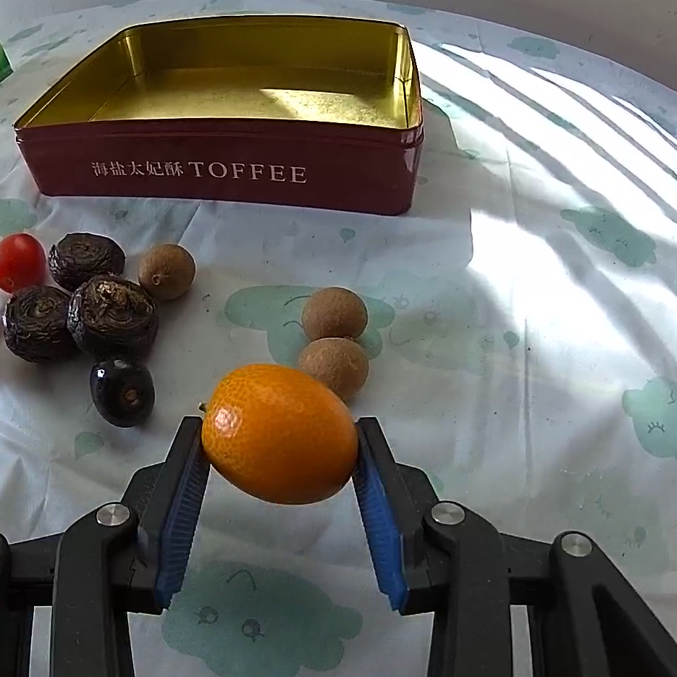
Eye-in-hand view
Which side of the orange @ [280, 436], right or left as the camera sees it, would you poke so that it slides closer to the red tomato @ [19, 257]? right
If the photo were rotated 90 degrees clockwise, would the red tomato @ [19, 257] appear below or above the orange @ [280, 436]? above
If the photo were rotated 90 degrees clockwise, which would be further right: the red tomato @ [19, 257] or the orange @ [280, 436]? the red tomato
